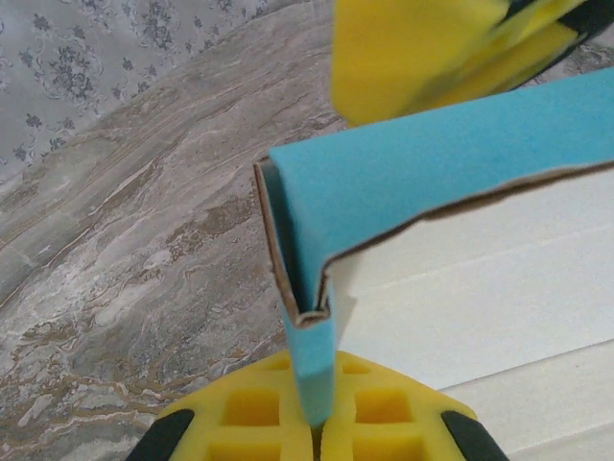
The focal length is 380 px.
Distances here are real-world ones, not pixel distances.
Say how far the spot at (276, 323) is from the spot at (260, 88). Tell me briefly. 25.2 centimeters
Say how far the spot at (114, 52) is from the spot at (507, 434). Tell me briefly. 46.5 centimeters
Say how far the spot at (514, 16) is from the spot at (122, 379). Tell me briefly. 20.5 centimeters
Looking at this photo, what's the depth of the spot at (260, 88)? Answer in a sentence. That's 36.0 centimeters.
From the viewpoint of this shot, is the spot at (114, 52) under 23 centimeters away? No.
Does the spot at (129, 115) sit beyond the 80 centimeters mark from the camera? No.
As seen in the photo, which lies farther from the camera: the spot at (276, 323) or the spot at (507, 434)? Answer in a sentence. The farther one is the spot at (276, 323).
